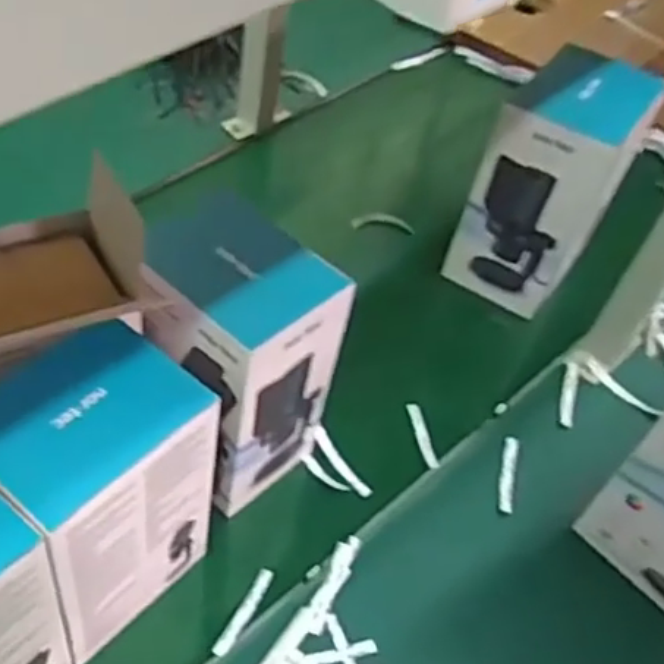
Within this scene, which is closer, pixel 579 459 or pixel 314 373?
pixel 314 373

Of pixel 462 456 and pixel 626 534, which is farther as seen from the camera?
pixel 462 456

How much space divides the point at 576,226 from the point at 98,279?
0.51 metres

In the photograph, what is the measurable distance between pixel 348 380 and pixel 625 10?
0.78m

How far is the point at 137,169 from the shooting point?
1120 millimetres

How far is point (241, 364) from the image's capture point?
59.6 centimetres

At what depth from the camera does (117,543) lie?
1.784ft

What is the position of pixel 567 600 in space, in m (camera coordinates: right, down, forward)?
(0.207, 0.243, 0.760)

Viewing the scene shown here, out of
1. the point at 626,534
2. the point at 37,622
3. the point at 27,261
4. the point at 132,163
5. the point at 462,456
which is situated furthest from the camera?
the point at 132,163

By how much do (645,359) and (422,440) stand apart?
0.29m

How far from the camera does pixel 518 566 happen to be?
78.0 cm

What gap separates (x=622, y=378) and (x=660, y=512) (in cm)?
26.6

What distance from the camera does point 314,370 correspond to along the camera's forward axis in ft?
2.27

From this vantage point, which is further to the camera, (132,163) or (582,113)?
(132,163)

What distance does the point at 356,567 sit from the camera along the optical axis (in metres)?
0.75

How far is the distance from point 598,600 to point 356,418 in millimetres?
463

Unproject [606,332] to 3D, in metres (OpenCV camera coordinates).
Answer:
(0.283, 0.004, 0.930)

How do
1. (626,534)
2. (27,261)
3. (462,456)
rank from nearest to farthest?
(27,261), (626,534), (462,456)

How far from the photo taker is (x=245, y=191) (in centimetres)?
117.9

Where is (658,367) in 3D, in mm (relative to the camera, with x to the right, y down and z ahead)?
(351, 43, 969)

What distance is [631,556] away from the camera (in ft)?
2.50

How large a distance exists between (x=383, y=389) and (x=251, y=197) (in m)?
0.33

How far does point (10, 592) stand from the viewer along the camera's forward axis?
0.46 m
